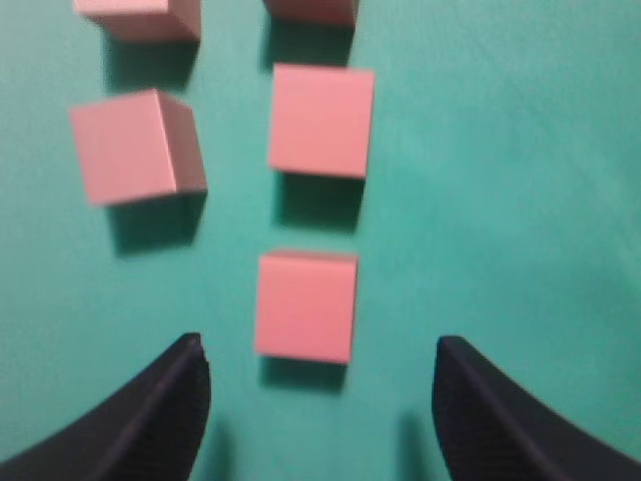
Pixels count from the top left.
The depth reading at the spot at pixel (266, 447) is 7.5 inches.
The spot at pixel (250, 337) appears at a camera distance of 7.3 inches.
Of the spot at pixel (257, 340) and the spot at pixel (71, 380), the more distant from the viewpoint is the spot at pixel (71, 380).
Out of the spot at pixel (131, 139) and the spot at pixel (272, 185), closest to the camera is the spot at pixel (131, 139).
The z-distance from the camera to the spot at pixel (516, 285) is 7.0 inches.
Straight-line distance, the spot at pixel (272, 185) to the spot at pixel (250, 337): 2.3 inches.
